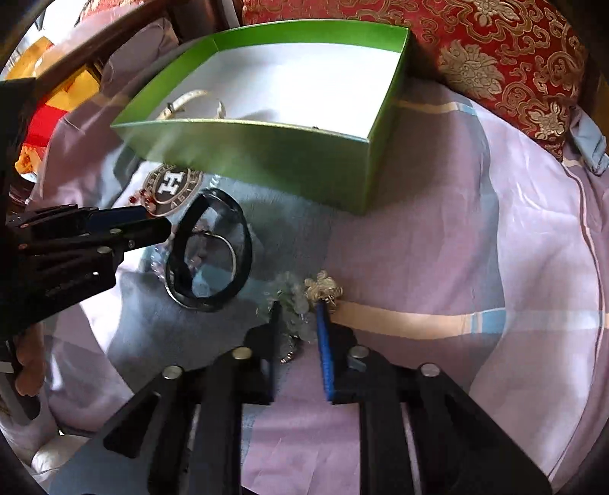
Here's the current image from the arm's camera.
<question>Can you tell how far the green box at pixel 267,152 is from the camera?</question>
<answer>132 mm</answer>
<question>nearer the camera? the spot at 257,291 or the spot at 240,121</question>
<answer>The spot at 240,121</answer>
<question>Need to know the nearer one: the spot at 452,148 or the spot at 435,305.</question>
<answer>The spot at 435,305</answer>
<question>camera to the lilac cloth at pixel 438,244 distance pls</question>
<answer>136 mm</answer>
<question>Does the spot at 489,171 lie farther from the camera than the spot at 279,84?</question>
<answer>No</answer>
